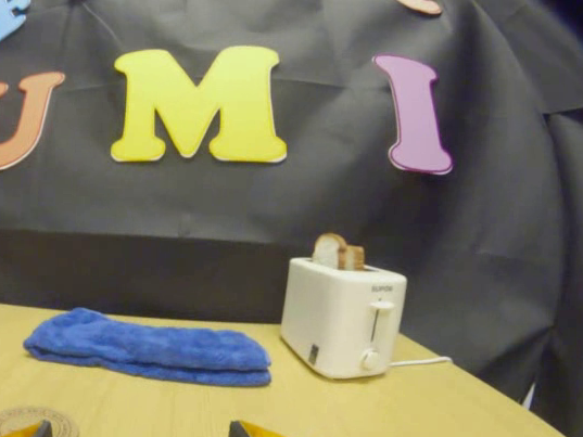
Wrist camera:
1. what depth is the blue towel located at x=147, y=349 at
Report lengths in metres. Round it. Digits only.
0.39
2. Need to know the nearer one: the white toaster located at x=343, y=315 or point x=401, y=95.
white toaster located at x=343, y=315
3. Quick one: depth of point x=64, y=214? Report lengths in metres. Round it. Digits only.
0.59
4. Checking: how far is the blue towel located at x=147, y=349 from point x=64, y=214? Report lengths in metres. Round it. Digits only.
0.40
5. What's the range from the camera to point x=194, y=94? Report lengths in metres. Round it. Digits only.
0.68
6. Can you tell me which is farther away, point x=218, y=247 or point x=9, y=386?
point x=218, y=247
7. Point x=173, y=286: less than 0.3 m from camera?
No
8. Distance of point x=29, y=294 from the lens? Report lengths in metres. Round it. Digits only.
0.56
